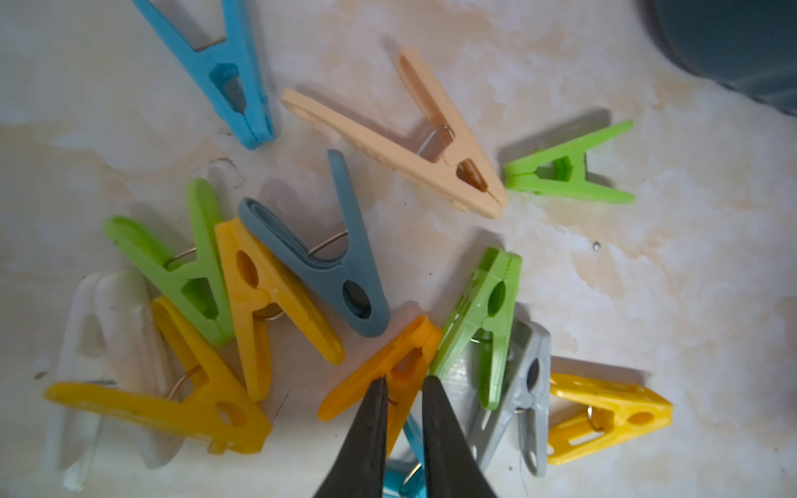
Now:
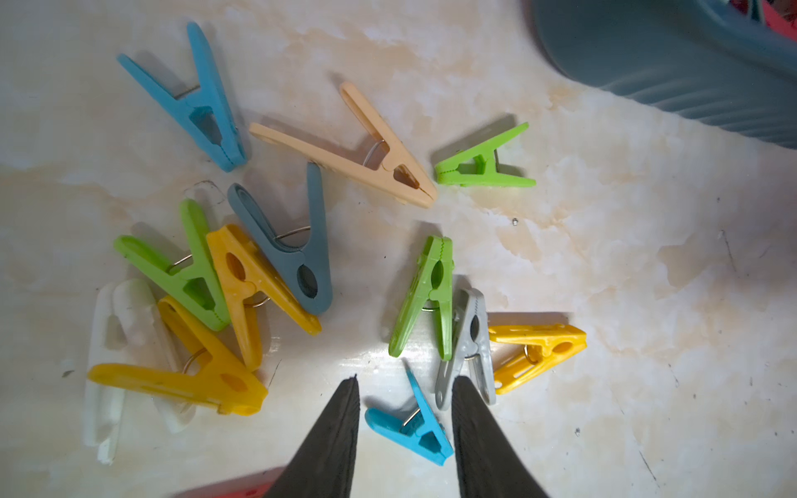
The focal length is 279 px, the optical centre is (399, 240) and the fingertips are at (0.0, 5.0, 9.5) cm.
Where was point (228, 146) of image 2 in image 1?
[254, 117]
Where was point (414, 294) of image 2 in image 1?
[463, 318]
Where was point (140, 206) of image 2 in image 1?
[142, 182]
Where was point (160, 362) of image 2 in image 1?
[145, 378]
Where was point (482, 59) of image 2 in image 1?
[575, 37]
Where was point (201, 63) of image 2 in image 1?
[230, 11]
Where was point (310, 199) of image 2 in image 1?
[340, 196]
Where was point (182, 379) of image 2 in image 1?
[167, 407]
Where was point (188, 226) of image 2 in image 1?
[195, 213]
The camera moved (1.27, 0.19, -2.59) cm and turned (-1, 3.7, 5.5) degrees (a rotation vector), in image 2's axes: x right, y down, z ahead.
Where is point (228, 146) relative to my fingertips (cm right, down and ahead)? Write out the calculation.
In image 1: (254, 117)
Lens distortion: small
Without the rotation = (254, 117) rotated by (1, -3.7, -5.5) degrees = (217, 122)
Disparity in y = 122 - 146 = -24 px
Pixels from centre = 122 - 240 = -118 px
Depth = (focal length * move down - pixels from centre * move ahead) / disparity = (279 * 0.19 - (-118) * (-2.59)) / (-24) = (53.01 - 305.62) / (-24) = -252.61 / (-24) = 10.5 cm
Right of the camera: about -6.4 cm
Down from the camera: about -3.3 cm
From the fingertips = (right, down, depth) - fingertips = (-6.4, -3.3, 10.5) - (0.0, 5.0, 9.5) = (-6.4, -8.3, 1.0) cm
Would closing now pinch that exact spot? no
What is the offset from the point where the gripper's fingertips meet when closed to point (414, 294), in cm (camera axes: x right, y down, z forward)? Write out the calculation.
In image 1: (463, 318)
Lens distortion: small
Without the rotation = (463, 318) rotated by (1, -3.7, -5.5) degrees = (451, 306)
Disparity in x = 451 - 414 = 37 px
Pixels from centre = 451 - 399 = 52 px
Depth = (focal length * move right - pixels from centre * move ahead) / disparity = (279 * 1.27 - 52 * (-2.59)) / 37 = (354.33 - (-134.68)) / 37 = 489.01 / 37 = 13.2 cm
Right of the camera: about 0.7 cm
Down from the camera: about 2.4 cm
From the fingertips = (right, down, depth) - fingertips = (0.7, 2.4, 13.2) - (0.0, 5.0, 9.5) = (0.7, -2.6, 3.7) cm
Would closing now pinch that exact spot? no
